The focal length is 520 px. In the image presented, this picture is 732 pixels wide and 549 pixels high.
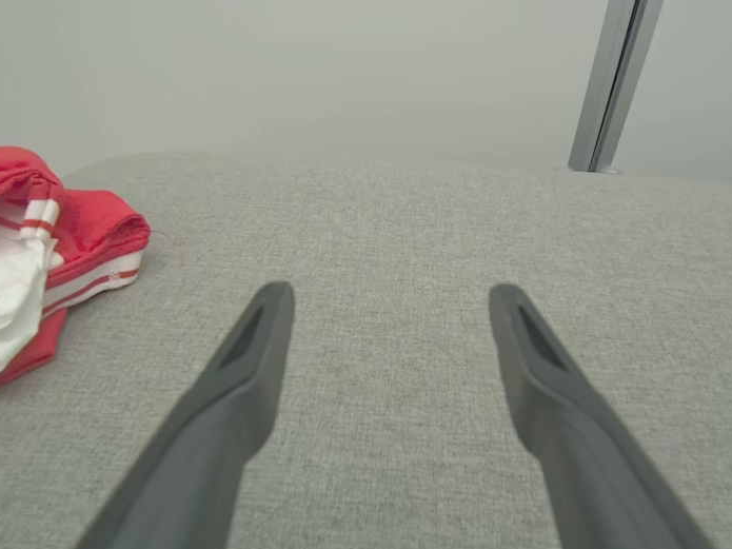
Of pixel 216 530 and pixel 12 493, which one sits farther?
pixel 12 493

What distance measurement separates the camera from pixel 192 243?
1.014ft

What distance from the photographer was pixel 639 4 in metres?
0.579

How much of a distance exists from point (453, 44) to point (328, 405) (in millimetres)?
549

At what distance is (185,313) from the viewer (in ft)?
0.847

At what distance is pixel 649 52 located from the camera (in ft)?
1.980

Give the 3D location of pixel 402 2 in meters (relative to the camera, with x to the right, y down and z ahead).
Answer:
(0.044, -0.327, 0.607)

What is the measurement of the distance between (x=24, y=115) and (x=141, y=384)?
765 millimetres

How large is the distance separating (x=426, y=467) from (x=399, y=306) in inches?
3.46

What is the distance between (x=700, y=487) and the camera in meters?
0.173

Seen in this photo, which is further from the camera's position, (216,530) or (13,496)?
(13,496)

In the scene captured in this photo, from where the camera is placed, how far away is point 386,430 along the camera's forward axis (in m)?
0.199

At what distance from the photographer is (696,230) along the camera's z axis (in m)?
0.305

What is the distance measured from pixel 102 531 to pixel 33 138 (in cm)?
92.7

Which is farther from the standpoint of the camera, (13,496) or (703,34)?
(703,34)

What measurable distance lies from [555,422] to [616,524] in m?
0.016

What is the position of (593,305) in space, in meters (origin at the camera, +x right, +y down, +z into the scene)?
(0.114, 0.015, 0.250)

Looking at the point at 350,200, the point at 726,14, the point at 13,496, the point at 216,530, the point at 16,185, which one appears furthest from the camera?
the point at 726,14

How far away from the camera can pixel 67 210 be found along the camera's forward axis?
0.871 ft

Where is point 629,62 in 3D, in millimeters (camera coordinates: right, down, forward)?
(332, -268, 615)

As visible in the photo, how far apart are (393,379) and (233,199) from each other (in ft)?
0.647

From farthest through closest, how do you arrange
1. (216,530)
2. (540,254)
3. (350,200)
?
1. (350,200)
2. (540,254)
3. (216,530)

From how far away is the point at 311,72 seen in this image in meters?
0.674
